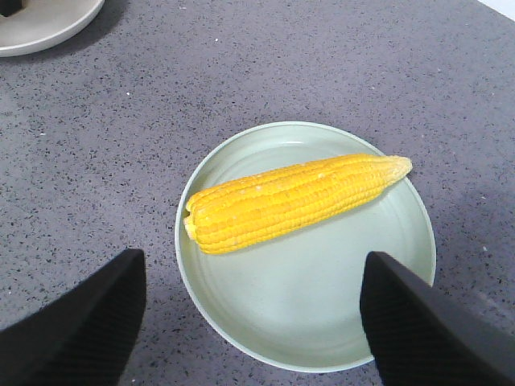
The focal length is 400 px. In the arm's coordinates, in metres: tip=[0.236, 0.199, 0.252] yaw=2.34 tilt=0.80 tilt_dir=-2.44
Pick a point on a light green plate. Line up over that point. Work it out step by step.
Light green plate: pixel (279, 297)
Spot straight below the gripper: (234, 323)
Gap right in the picture ≈ 0.033 m
Gap up in the picture ≈ 0.020 m
Picture right, in the arm's axes = (cos(yaw), sin(yaw)) = (cos(2.34), sin(2.34)) = (-0.696, 0.718)
Picture up, in the arm's axes = (-sin(yaw), cos(yaw)) = (-0.718, -0.696)
Move = gap right · picture right + gap up · picture up = 0.033 · (-0.696, 0.718) + 0.020 · (-0.718, -0.696) = (-0.037, 0.010) m
Goal = tip + move = (0.236, 0.199) + (-0.037, 0.010) = (0.199, 0.209) m
Length of the move = √((-0.037)² + 0.010²) = 0.038 m
Already lined up (within 0.02 m)? 0.038 ≥ 0.02, so no
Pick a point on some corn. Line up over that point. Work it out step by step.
Corn: pixel (238, 213)
Spot straight below the gripper: (234, 323)
Gap right in the picture ≈ 0.000 m
Gap up in the picture ≈ 0.069 m
Picture right, in the arm's axes = (cos(yaw), sin(yaw)) = (cos(2.34), sin(2.34)) = (-0.696, 0.718)
Picture up, in the arm's axes = (-sin(yaw), cos(yaw)) = (-0.718, -0.696)
Move = gap right · picture right + gap up · picture up = 0.000 · (-0.696, 0.718) + 0.069 · (-0.718, -0.696) = (-0.050, -0.048) m
Goal = tip + move = (0.236, 0.199) + (-0.050, -0.048) = (0.186, 0.151) m
Length of the move = √((-0.050)² + (-0.048)²) = 0.069 m
Already lined up (within 0.02 m)? 0.069 ≥ 0.02, so no
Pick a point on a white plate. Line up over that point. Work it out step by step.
White plate: pixel (45, 23)
Spot straight below the gripper: (234, 323)
Gap right in the picture ≈ -0.190 m
Gap up in the picture ≈ 0.276 m
Picture right, in the arm's axes = (cos(yaw), sin(yaw)) = (cos(2.34), sin(2.34)) = (-0.696, 0.718)
Picture up, in the arm's axes = (-sin(yaw), cos(yaw)) = (-0.718, -0.696)
Move = gap right · picture right + gap up · picture up = -0.190 · (-0.696, 0.718) + 0.276 · (-0.718, -0.696) = (-0.066, -0.329) m
Goal = tip + move = (0.236, 0.199) + (-0.066, -0.329) = (0.170, -0.130) m
Length of the move = √((-0.066)² + (-0.329)²) = 0.336 m
Already lined up (within 0.02 m)? 0.336 ≥ 0.02, so no
